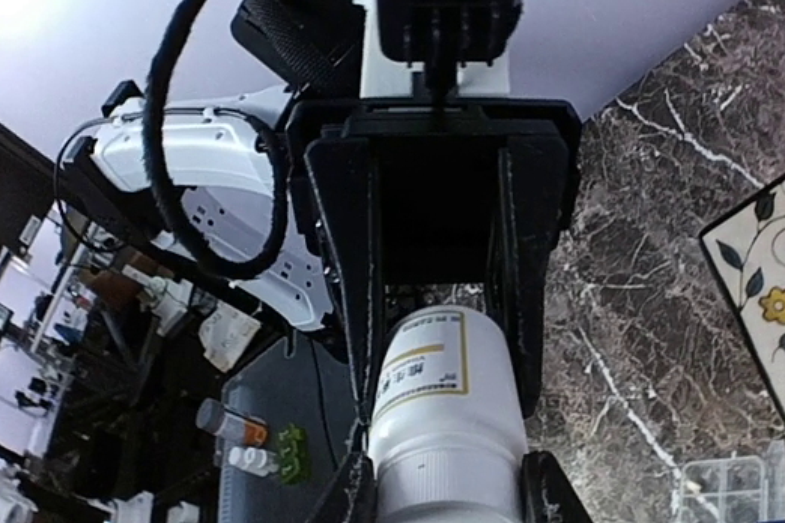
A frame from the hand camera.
From where the picture was taken, the white cap seen at x=450, y=510 is about 7.7 cm away.
The lateral and vertical move bringing the gripper in line with the white pill bottle is 0.0 cm to the left and 1.3 cm up.
